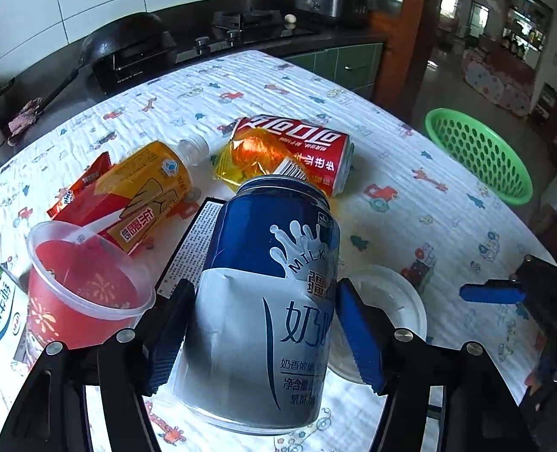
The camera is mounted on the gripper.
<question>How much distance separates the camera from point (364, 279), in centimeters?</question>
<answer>I'd say 20.4 centimeters.</answer>
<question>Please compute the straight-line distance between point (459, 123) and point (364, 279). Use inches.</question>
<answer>About 20.3 inches.</answer>
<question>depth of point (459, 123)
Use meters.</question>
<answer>Depth: 0.467 meters.</answer>
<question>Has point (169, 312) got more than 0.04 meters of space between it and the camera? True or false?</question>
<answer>True.</answer>
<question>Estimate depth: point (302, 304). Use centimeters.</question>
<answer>It's roughly 9.5 centimeters from the lens.</answer>
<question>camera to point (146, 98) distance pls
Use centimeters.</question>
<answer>I'd estimate 39.9 centimeters.</answer>
